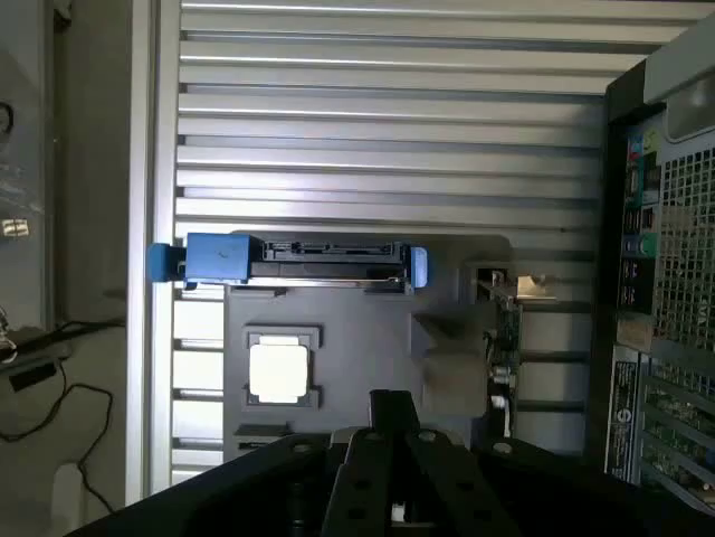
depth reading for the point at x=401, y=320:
33.3 cm
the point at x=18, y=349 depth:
43.5 cm
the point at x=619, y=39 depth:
33.1 cm
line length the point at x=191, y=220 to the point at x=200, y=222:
0.7 cm
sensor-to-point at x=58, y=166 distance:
114.0 cm
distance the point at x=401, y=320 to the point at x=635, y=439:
19.1 cm
